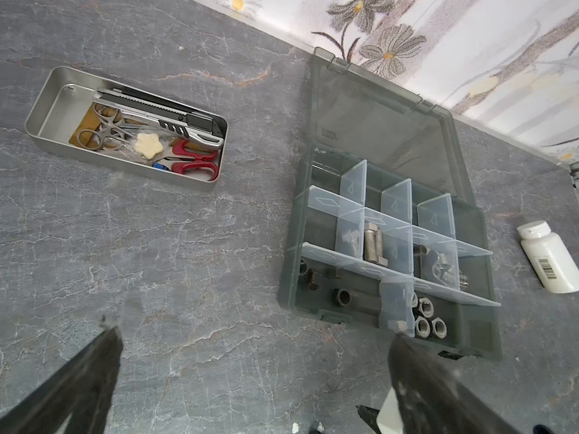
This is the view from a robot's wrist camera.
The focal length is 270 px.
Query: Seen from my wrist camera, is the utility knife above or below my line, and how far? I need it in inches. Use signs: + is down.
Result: -0.7
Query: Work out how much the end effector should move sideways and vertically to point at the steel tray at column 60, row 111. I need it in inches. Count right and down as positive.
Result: (-8.4, -1.1)
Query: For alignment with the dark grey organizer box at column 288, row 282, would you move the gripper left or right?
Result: right
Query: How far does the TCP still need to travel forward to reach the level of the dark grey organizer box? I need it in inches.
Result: 6.1
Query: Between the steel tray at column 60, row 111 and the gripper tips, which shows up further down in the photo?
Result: the gripper tips
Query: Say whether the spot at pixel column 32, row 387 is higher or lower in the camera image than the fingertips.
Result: lower
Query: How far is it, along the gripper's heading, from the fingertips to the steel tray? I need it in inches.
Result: 9.5
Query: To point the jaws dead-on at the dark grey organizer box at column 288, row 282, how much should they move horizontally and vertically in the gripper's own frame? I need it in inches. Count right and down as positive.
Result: (1.5, 4.9)
